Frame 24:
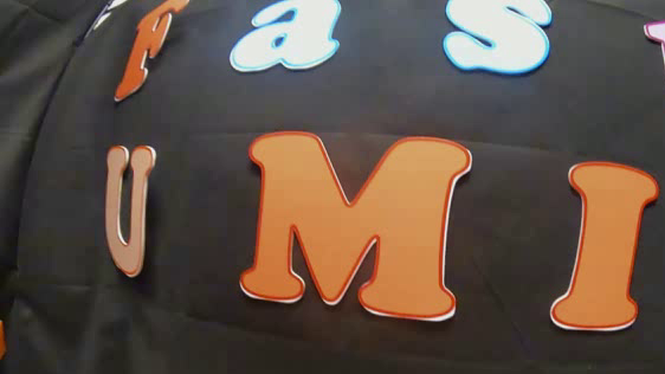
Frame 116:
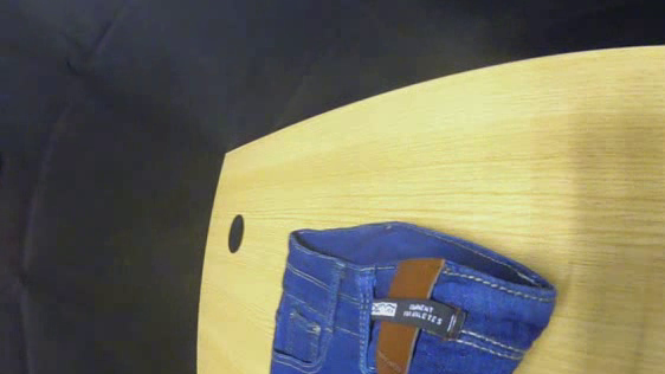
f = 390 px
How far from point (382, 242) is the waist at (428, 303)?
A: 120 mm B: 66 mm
A
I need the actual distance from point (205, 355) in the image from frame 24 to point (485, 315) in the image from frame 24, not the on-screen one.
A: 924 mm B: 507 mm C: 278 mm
B
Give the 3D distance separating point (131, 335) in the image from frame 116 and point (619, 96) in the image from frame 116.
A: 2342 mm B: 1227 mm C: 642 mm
C
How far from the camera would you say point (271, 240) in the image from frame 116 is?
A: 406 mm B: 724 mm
A
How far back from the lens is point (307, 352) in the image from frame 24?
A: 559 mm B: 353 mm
A
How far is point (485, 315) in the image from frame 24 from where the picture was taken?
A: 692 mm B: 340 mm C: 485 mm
C
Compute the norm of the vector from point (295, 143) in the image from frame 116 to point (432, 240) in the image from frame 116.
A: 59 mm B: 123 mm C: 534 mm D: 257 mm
D
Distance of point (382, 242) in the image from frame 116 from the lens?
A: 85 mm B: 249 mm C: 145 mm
B
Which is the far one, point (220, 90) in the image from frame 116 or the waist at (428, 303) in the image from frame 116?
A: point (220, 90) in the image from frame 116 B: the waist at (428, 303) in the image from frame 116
A
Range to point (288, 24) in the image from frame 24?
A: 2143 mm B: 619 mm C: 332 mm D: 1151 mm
B
